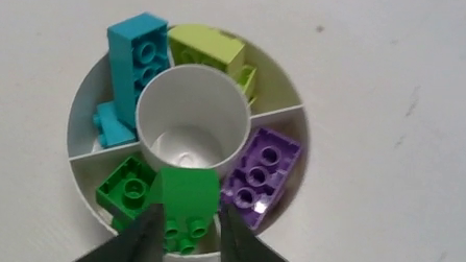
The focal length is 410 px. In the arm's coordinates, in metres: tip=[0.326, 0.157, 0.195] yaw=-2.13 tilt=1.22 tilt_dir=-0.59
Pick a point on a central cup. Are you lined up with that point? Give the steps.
Central cup: pixel (193, 112)
Going straight down, the gripper lands at: (183, 243)
Error right in the picture: about 0.004 m
Error up in the picture: about 0.079 m
Picture right, in the arm's axes = (cos(yaw), sin(yaw)) = (cos(-2.13), sin(-2.13)) = (-0.531, -0.848)
Picture up, in the arm's axes = (-sin(yaw), cos(yaw)) = (0.848, -0.531)
Move = error right * picture right + error up * picture up = 0.004 * (-0.531, -0.848) + 0.079 * (0.848, -0.531) = (0.065, -0.045) m
New position = tip + move = (0.326, 0.157) + (0.065, -0.045) = (0.391, 0.112) m
Length of the move = sqrt(0.065^2 + (-0.045)^2) = 0.079 m
Lined up (within 0.02 m)? 0.079 >= 0.02, so no
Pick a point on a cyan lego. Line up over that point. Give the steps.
Cyan lego: pixel (138, 41)
Going straight down, the gripper lands at: (183, 243)
Error right in the picture: about -0.031 m
Error up in the picture: about 0.114 m
Picture right, in the arm's axes = (cos(yaw), sin(yaw)) = (cos(-2.13), sin(-2.13)) = (-0.531, -0.848)
Picture up, in the arm's axes = (-sin(yaw), cos(yaw)) = (0.848, -0.531)
Move = error right * picture right + error up * picture up = -0.031 * (-0.531, -0.848) + 0.114 * (0.848, -0.531) = (0.113, -0.034) m
New position = tip + move = (0.326, 0.157) + (0.113, -0.034) = (0.439, 0.123) m
Length of the move = sqrt(0.113^2 + (-0.034)^2) = 0.118 m
Already lined up (within 0.02 m)? 0.118 >= 0.02, so no
